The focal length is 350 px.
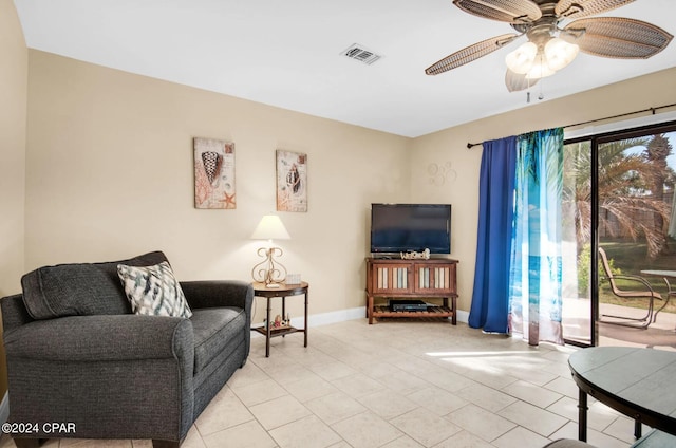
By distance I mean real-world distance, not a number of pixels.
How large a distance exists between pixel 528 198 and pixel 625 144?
2.97 feet

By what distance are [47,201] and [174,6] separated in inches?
67.2

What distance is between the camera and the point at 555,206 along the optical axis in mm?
3490

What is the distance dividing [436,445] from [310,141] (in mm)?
3211

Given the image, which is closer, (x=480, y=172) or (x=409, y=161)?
(x=480, y=172)

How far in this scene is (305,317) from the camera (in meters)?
3.38

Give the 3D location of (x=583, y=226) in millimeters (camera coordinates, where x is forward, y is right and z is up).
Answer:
(3432, 2384, -26)

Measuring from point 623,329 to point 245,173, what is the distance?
400 centimetres

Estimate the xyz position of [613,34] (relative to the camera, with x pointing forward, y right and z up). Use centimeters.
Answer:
(175, 136, 94)

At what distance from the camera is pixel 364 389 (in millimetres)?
2521

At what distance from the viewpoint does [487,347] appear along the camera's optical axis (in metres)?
3.45

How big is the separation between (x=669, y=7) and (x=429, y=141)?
2.86m

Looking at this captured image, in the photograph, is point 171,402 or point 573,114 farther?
point 573,114

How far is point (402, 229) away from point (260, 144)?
6.51 feet

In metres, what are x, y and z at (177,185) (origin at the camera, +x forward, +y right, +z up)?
(3.21, -1.45, 0.35)

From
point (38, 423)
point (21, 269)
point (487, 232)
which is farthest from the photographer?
point (487, 232)

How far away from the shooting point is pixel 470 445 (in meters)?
1.87

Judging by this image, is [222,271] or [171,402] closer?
[171,402]

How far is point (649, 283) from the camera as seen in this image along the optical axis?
3.16m

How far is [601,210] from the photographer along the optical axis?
3.32 meters

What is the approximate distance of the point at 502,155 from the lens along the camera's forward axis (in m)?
3.90

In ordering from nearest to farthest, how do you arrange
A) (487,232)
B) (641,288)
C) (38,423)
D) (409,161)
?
(38,423) → (641,288) → (487,232) → (409,161)

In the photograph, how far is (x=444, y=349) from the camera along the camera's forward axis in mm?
3367
